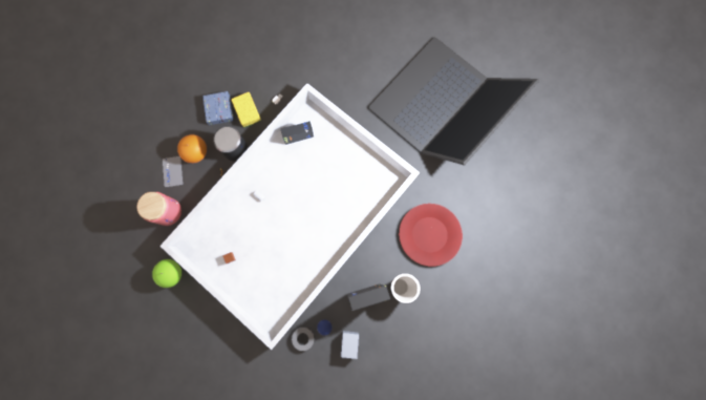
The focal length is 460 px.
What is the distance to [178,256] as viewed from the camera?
1.211 metres

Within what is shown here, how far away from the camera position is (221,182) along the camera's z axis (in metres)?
1.243

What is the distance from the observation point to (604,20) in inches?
56.49

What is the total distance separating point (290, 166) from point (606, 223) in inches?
35.22

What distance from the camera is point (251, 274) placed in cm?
127.9

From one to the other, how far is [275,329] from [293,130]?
543mm

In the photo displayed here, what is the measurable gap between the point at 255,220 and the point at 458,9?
0.888 m

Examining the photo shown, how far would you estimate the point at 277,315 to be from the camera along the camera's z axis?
49.82 inches

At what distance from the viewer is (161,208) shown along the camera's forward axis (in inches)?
46.18

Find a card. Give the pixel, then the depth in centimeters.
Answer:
(172, 171), 131.8 centimeters

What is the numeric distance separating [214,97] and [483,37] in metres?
0.826

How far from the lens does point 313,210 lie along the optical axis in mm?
1313

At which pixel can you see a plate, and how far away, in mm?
(430, 234), 1313 mm

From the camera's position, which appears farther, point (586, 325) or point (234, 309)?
point (586, 325)

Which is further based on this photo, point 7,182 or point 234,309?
point 7,182

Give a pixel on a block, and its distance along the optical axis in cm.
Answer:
(349, 344), 122.0 cm

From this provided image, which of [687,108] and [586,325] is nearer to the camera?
[586,325]

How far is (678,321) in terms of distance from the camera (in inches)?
51.39

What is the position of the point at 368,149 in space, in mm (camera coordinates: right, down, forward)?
(42, -147, 1345)

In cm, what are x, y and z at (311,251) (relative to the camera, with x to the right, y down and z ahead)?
(-12.0, 14.2, 129.5)
